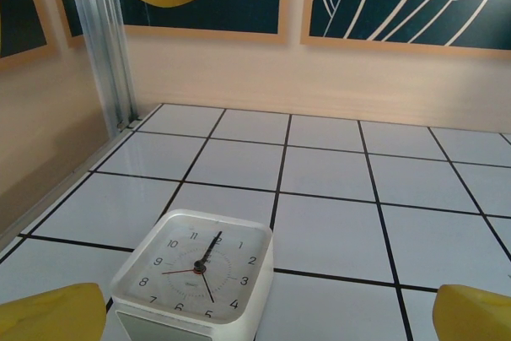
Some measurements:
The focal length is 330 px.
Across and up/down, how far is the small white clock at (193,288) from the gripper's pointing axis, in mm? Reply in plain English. Aligning the claw with the small white clock at (193,288) in gripper coordinates takes 43 mm to the left and 70 mm down.
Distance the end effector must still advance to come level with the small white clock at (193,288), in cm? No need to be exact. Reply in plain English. Along the tool axis, the small white clock at (193,288) sits beyond the tool tip by 8 cm.
